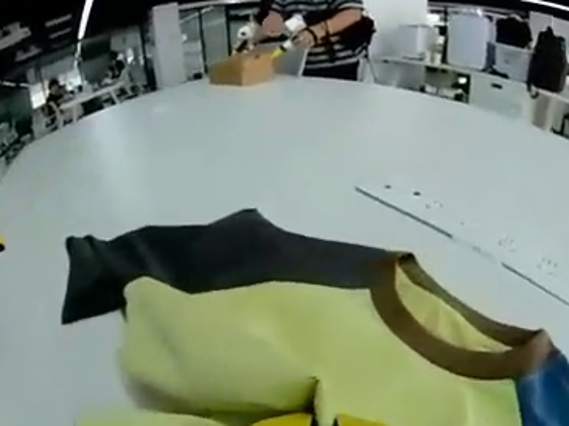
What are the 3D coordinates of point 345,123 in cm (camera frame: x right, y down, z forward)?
(10.8, -16.4, 57.8)

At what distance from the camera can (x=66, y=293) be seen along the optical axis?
261 mm

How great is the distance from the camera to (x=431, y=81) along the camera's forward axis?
2.65 metres

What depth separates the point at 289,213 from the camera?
1.086 feet

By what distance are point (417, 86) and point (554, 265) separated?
9.780ft

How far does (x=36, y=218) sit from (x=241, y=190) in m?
0.37

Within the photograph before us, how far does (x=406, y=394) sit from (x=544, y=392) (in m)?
0.09

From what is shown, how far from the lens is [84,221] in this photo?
39.1 centimetres

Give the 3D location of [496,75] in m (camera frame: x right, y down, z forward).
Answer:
(1.325, -0.958, 1.692)

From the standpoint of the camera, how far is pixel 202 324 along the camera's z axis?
0.620ft

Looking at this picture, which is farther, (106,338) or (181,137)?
(181,137)

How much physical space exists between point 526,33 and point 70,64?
20.355 ft

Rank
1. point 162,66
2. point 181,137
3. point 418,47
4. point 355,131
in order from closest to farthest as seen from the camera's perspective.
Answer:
point 355,131
point 181,137
point 418,47
point 162,66

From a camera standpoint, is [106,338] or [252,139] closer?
[106,338]

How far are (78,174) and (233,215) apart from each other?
1.540ft

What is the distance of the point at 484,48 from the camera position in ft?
5.61

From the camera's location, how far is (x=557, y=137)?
1.751 feet

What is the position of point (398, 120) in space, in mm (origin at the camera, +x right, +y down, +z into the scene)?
(211, -181, 585)

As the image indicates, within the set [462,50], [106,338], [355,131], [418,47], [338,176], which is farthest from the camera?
[418,47]

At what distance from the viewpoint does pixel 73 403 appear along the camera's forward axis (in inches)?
6.31

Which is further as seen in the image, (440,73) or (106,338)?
(440,73)

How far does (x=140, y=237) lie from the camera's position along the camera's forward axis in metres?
0.30

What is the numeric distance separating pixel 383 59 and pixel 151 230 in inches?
103.88
